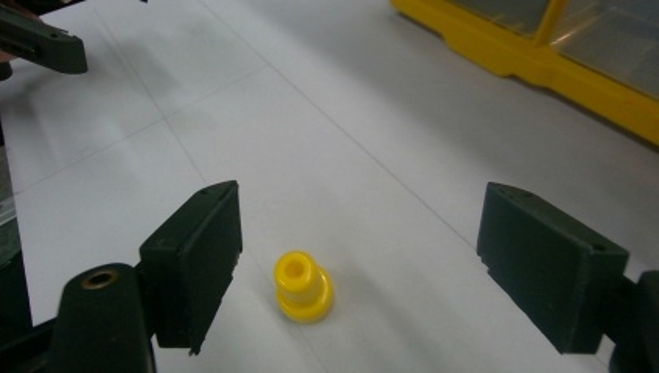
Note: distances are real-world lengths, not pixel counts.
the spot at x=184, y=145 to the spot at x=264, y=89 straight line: 3 inches
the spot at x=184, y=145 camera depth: 9 inches
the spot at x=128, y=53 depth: 12 inches
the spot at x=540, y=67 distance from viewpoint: 8 inches
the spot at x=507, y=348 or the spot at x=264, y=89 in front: the spot at x=507, y=348
